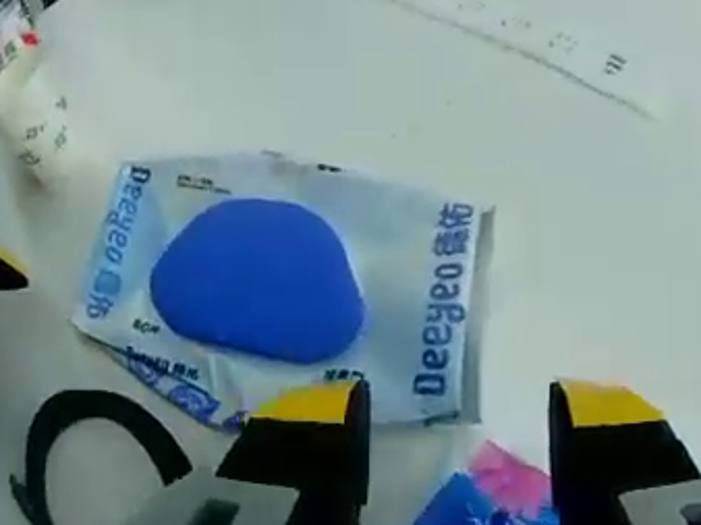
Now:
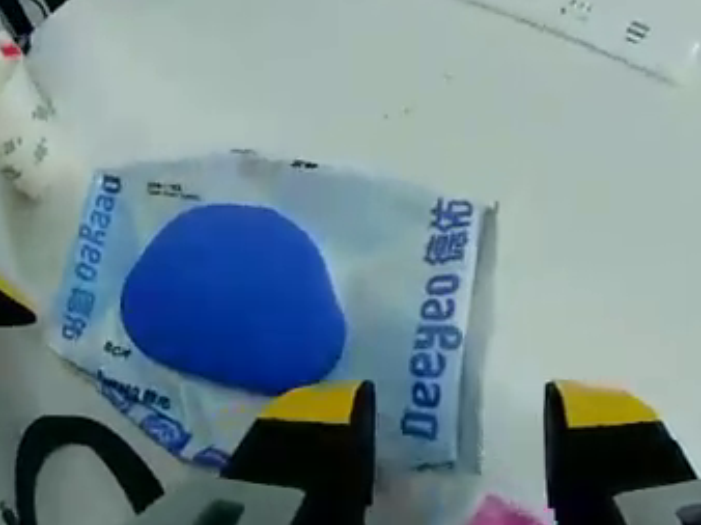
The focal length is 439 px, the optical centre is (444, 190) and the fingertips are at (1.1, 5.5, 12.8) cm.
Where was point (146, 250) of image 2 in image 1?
[176, 236]
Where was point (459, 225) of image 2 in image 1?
[461, 224]
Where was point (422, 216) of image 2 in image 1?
[430, 217]
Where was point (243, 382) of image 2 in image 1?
[273, 353]
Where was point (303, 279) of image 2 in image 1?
[327, 265]
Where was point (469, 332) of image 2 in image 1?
[471, 309]
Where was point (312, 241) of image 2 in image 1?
[335, 234]
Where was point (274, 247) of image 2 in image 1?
[301, 238]
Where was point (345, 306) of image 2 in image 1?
[363, 290]
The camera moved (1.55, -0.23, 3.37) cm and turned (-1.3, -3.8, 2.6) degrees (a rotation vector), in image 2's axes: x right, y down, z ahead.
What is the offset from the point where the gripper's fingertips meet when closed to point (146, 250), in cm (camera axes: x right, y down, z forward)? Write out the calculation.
Same point in image 1: (176, 236)
Lens distortion: too large to triangulate
Depth ≈ 16.8 cm
Right of the camera ≈ -13.9 cm
Down from the camera ≈ 2.8 cm
From the fingertips = (right, down, depth) - fingertips = (-13.9, 2.8, 16.8) - (1.1, 5.5, 12.8) = (-15.0, -2.7, 4.0) cm
Is that point where the fingertips would close? no
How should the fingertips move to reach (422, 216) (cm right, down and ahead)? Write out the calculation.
Same point in image 1: (430, 217)
Lens distortion: small
Without the rotation = (430, 217) rotated by (1.3, 3.8, -2.6) degrees = (460, 207)
Disparity in x = 460 - 422 = 38 px
Pixels from centre = 460 - 444 = 16 px
Depth = (focal length * move right - pixels from centre * move ahead) / disparity = (439 * 1.55 - 16 * 3.37) / 38 = (680.45 - 53.92) / 38 = 626.53 / 38 = 16.5 cm
Right of the camera = (x - centre x) * depth / focal length = (422 - 444) * 16.5 / 439 = -0.8 cm
Down from the camera = (y - centre y) * depth / focal length = (216 - 190) * 16.5 / 439 = 1.0 cm
From the fingertips = (right, down, depth) - fingertips = (-0.8, 1.0, 16.5) - (1.1, 5.5, 12.8) = (-1.9, -4.5, 3.7) cm
Is that point where the fingertips would close? no
